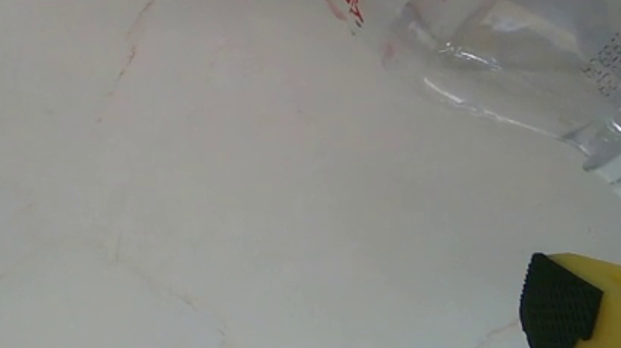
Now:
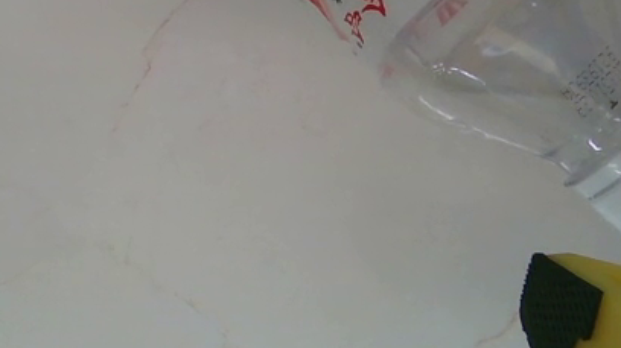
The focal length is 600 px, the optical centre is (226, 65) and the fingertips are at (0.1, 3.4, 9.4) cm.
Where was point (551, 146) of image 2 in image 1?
[570, 128]
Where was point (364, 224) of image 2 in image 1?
[365, 215]
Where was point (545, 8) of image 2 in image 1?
out of view
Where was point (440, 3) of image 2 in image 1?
out of view
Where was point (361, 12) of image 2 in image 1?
out of view
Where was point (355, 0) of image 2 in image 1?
out of view
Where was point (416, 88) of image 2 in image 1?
[421, 70]
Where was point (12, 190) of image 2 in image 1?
out of view
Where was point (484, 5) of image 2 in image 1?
out of view
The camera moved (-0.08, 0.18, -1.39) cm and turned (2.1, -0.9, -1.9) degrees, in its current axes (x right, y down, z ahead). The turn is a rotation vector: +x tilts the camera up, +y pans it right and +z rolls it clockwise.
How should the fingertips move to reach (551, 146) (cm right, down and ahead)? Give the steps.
In image 1: (570, 128)
Lens distortion: small
Without the rotation = (570, 128) rotated by (-2.1, 0.9, 1.9) degrees = (582, 163)
Parallax in x = 582 − 551 = 31 px
Pixels from centre = 582 − 226 = 356 px
Depth = (focal length × move right − pixels from centre × move ahead) / parallax = (600 × (-0.08) − 356 × (-1.39)) / 31 = (-48 − (-494.84)) / 31 = 446.84 / 31 = 14.4 cm
Right of the camera = (x − centre x) × depth / focal length = (551 − 226) × 14.4 / 600 = 7.8 cm
Down from the camera = (y − centre y) × depth / focal length = (146 − 65) × 14.4 / 600 = 1.9 cm
From the fingertips = (right, down, depth) − fingertips = (7.8, 1.9, 14.4) − (0.1, 3.4, 9.4) = (7.7, -1.5, 5.0) cm
Between the fingers? no
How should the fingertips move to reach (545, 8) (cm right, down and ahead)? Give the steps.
In image 1: out of view, so can't triangulate
Depth ≈ 14.3 cm
Right of the camera = (x − centre x) × depth / focal length = (545 − 226) × 14.3 / 600 = 7.6 cm
Down from the camera = (y − centre y) × depth / focal length = (8 − 65) × 14.3 / 600 = -1.4 cm
From the fingertips = (right, down, depth) − fingertips = (7.6, -1.4, 14.3) − (0.1, 3.4, 9.4) = (7.5, -4.8, 4.9) cm
Between the fingers? no
